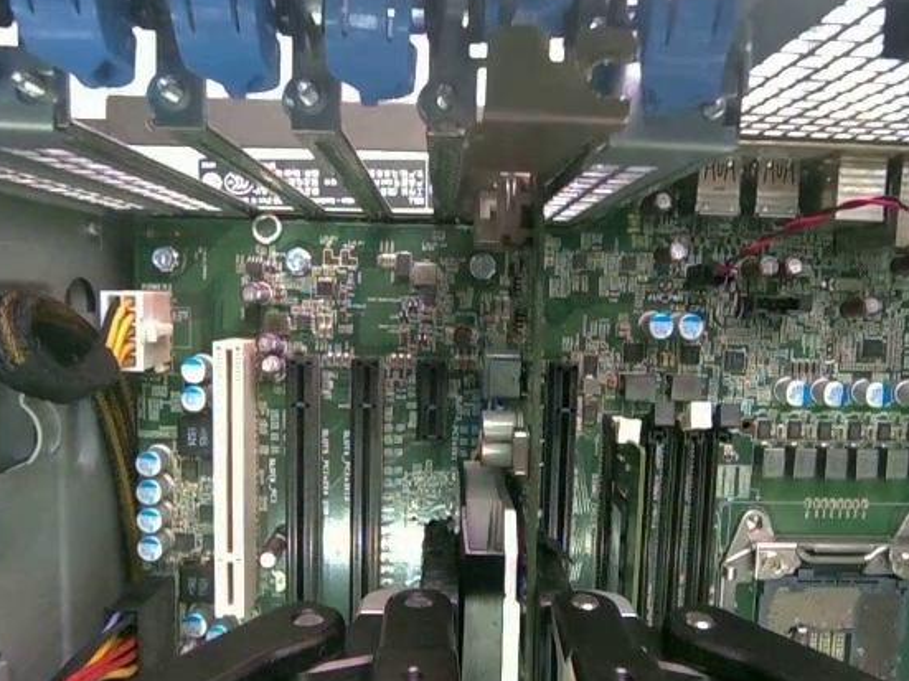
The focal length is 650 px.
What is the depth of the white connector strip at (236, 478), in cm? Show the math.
Real size ≈ 1.2 cm
Edges: (213, 479), (254, 478)
Size in pixels = sqrt((254 - 213)^2 + (479 - 478)^2) = 41 px
Distance = focal length * real size / size in pixels = 650 * 1.2 / 41 = 19.0 cm
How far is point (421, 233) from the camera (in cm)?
20.6
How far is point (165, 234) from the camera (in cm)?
20.4
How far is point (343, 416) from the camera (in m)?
0.21
